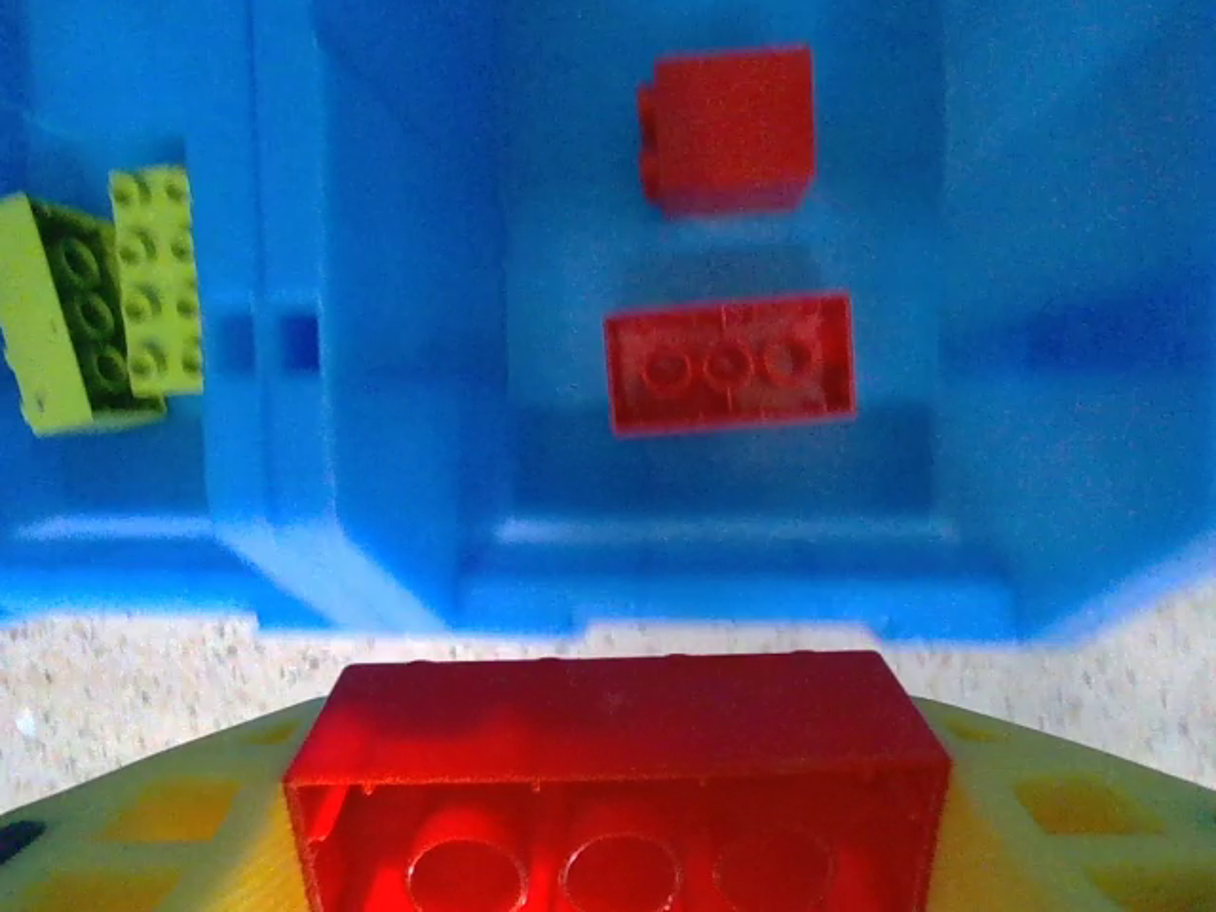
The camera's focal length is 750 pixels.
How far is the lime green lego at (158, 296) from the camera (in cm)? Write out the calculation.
Actual span: about 6.4 cm
Endpoints: (148, 169), (167, 394)
Span in pixels = sqrt((167 - 148)^2 + (394 - 169)^2) = 226 px
Depth = focal length * actual span / span in pixels = 750 * 6.4 / 226 = 21.2 cm
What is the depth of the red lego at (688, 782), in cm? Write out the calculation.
Actual span: about 6.4 cm
Endpoints: (285, 782), (945, 782)
Span in pixels = 945 - 285 = 660 px
Depth = focal length * actual span / span in pixels = 750 * 6.4 / 660 = 7.3 cm
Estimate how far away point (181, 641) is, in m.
0.248
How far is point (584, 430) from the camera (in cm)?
22.2
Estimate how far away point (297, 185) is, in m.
0.115
